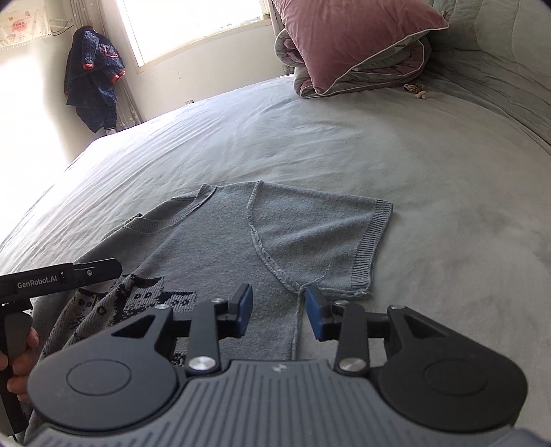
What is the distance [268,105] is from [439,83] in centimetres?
54.8

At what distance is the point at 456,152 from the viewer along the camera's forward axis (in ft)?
1.034

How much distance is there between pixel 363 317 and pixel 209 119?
2.910 ft

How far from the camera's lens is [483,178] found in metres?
0.260

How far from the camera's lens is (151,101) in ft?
6.951

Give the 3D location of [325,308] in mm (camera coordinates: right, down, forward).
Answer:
(18, 30, 92)

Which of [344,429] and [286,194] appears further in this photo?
[286,194]

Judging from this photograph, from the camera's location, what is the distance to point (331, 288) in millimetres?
211

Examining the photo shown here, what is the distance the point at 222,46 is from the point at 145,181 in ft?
6.611

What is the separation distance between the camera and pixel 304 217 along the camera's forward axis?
0.971 feet

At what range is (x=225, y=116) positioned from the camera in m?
0.794

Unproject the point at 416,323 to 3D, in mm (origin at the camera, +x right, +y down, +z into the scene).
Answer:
(45, 31, 70)

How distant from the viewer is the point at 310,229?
0.917 ft

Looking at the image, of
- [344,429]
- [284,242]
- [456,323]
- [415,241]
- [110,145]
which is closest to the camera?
[344,429]

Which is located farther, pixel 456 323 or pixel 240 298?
pixel 456 323

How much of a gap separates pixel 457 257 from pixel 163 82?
264.9cm

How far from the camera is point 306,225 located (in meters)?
0.286

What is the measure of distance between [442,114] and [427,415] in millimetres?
570

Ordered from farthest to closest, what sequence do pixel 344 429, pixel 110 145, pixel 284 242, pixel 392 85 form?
pixel 110 145
pixel 392 85
pixel 284 242
pixel 344 429

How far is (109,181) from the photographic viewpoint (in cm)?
64.9

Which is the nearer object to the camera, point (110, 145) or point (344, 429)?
point (344, 429)

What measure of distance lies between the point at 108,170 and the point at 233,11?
2.033 m

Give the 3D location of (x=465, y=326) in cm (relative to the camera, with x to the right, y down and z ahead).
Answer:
(14.8, 7.8, 15.1)
